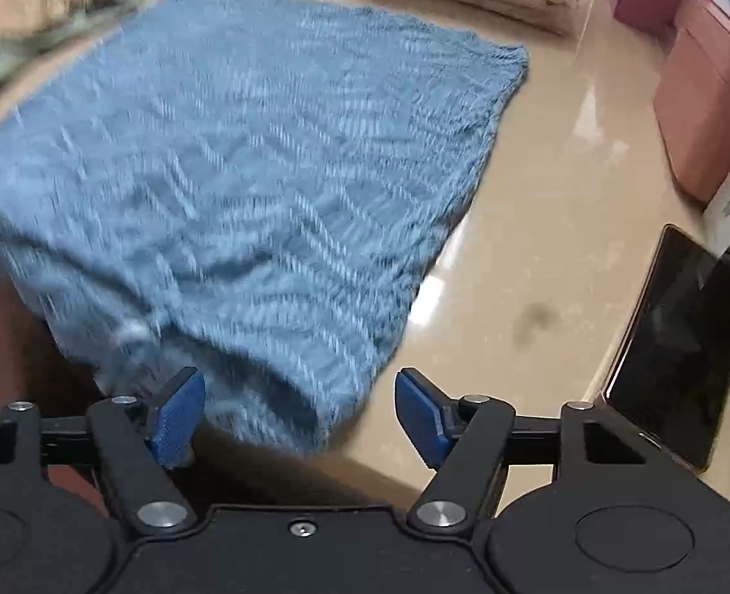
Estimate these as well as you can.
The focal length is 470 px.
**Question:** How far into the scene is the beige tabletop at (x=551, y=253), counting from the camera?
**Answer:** As far as I can tell, the beige tabletop at (x=551, y=253) is 10.3 inches from the camera.

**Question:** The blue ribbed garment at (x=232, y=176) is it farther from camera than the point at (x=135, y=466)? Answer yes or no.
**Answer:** yes

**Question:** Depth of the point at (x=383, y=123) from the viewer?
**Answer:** The range from the camera to the point at (x=383, y=123) is 12.0 inches.

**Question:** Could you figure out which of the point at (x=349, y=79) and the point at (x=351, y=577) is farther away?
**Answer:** Depth comparison of the point at (x=349, y=79) and the point at (x=351, y=577): the farther is the point at (x=349, y=79).

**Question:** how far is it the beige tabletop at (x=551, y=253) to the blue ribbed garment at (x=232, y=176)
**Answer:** The real-world distance between the beige tabletop at (x=551, y=253) and the blue ribbed garment at (x=232, y=176) is approximately 7.6 inches.

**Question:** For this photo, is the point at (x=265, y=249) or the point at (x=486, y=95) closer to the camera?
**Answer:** For the point at (x=265, y=249) versus the point at (x=486, y=95), closer to the camera is the point at (x=265, y=249).

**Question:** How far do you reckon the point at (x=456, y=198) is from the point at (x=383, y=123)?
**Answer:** Measured in 3D, the distance from the point at (x=456, y=198) to the point at (x=383, y=123) is 3.2 inches.

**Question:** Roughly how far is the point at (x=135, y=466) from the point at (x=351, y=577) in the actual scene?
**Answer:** As the crow flies, the point at (x=135, y=466) to the point at (x=351, y=577) is 1.5 inches.

